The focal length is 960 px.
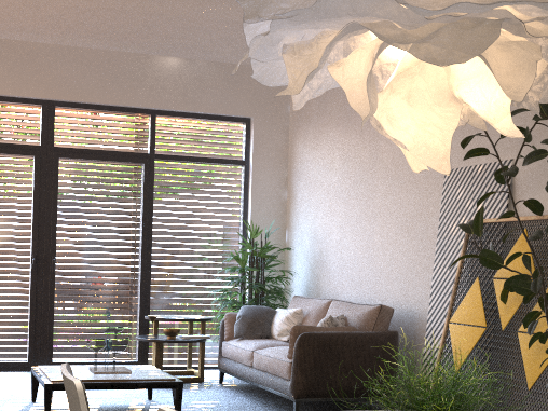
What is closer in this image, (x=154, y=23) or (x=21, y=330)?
(x=154, y=23)

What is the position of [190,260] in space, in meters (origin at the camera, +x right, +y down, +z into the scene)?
(-0.95, 0.63, 10.91)

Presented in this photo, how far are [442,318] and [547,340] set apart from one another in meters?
1.53

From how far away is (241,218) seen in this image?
1113cm

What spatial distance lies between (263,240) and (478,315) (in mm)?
4677

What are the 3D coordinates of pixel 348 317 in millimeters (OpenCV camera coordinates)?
(647, 968, 8184)

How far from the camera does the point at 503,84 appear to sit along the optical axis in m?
2.16

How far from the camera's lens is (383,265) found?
862 centimetres

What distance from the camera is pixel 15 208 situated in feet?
33.8

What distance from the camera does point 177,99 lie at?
1077 cm

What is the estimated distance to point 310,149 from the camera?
1053cm

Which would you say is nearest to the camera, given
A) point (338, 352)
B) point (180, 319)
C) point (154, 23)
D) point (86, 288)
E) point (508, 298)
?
point (508, 298)

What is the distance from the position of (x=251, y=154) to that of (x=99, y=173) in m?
1.73

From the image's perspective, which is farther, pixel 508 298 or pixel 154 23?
pixel 154 23

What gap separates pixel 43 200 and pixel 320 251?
9.94 ft

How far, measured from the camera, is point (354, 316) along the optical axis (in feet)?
26.6

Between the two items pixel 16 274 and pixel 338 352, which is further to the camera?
pixel 16 274

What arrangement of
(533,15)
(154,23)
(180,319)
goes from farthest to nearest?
(180,319), (154,23), (533,15)

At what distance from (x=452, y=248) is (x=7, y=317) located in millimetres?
5198

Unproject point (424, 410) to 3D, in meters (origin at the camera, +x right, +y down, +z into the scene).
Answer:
(0.37, 0.51, 2.34)

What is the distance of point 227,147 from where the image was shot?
36.5 feet

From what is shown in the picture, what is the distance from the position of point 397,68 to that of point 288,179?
8.74m

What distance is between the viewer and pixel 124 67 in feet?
34.8
